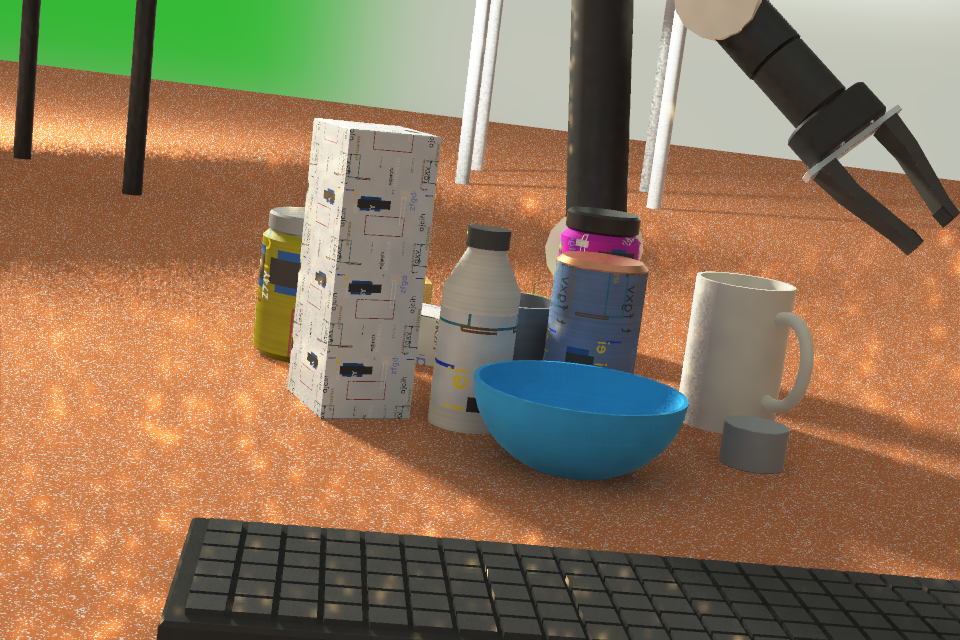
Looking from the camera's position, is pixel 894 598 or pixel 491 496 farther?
pixel 491 496

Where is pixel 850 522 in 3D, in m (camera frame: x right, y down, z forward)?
(0.228, 0.125, 0.868)

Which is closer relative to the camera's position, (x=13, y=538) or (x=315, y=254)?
(x=13, y=538)

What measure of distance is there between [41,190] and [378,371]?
1.118 m

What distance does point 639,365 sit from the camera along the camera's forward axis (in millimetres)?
1258

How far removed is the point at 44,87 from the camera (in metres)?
4.213

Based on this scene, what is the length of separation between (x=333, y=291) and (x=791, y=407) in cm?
34.7

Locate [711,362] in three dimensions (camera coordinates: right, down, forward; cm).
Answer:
(17.2, 3.1, 104.5)

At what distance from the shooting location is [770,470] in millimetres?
953

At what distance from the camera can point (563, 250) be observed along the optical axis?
1.062m

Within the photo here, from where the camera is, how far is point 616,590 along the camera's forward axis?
2.160 feet

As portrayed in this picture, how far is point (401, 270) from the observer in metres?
0.953

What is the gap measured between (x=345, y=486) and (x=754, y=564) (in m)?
0.240

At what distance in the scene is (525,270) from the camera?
68.55 inches

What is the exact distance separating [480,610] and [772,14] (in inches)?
29.39

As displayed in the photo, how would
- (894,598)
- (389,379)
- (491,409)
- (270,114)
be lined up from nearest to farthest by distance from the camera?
(894,598), (491,409), (389,379), (270,114)

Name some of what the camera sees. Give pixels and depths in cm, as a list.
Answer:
- bottle (473, 327): 94.9 cm
- cylinder (754, 444): 94.8 cm

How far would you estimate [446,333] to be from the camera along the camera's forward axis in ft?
3.149
